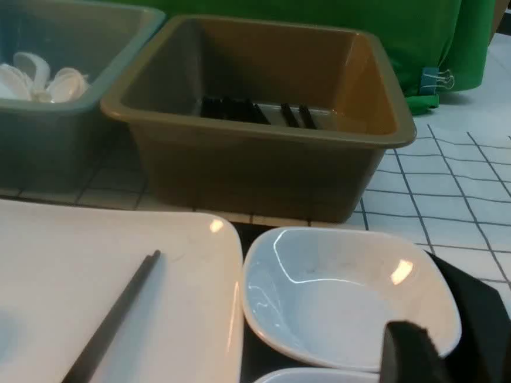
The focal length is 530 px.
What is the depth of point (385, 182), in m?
0.52
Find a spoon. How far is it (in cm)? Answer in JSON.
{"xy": [2, 84], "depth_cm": 51.5}
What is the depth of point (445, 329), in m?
0.32
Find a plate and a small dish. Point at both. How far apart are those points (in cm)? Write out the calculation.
Plate: at (33, 261), depth: about 36.4 cm
Small dish: at (335, 282), depth: about 37.6 cm
Gap across the image: about 20.8 cm
Depth gap = 37.6 - 36.4 = 1.2 cm
Distance = sqrt(gap across the image^2 + depth gap^2) = sqrt(20.8^2 + 1.2^2) = 20.8 cm
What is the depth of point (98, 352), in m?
0.31
